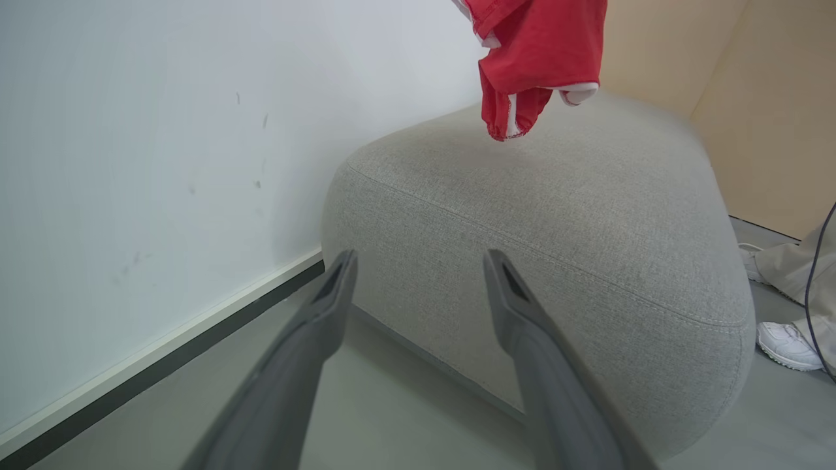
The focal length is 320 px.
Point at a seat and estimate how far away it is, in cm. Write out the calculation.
Position in the image: (554, 216)
Opposite edges: (331, 183), (754, 313)
Size in pixels = √((754 − 331)² + (313 − 183)²) = 443 px
Real size ≈ 51.0 cm
Depth = focal length × real size / size in pixels = 320 × 51.0 / 443 = 36.8 cm
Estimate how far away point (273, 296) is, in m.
0.606
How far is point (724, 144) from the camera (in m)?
1.142
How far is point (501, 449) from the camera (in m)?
0.467
